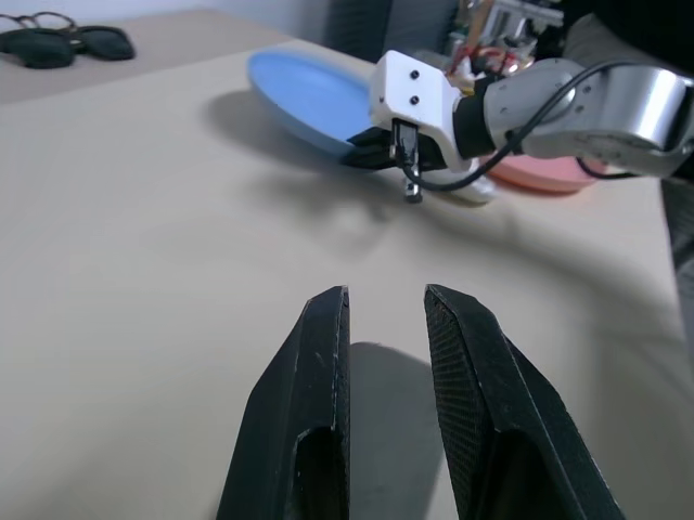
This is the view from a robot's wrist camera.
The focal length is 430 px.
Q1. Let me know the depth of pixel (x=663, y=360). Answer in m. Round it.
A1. 0.29 m.

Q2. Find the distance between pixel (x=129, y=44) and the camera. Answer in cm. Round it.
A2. 52 cm.

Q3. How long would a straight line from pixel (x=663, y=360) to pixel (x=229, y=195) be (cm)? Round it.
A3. 34 cm.

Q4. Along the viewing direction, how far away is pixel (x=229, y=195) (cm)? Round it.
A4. 34 cm.

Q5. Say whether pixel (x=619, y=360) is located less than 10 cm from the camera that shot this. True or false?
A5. False.

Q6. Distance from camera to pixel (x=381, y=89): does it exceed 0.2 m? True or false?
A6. True.

